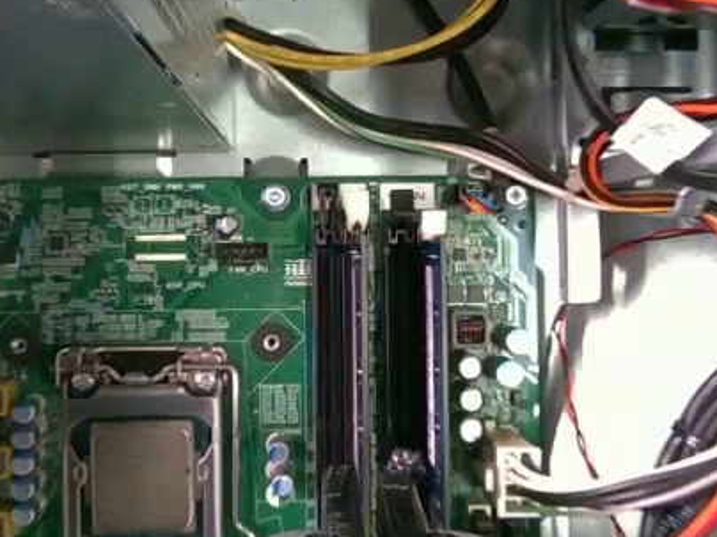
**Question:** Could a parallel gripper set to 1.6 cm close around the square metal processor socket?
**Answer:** no

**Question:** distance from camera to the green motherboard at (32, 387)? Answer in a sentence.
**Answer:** The distance between the camera and the green motherboard at (32, 387) comes out to 20.7 cm.

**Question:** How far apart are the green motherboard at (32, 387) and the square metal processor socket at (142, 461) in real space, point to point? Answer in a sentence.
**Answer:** Measured point to point, the green motherboard at (32, 387) and the square metal processor socket at (142, 461) are 4.0 cm apart.

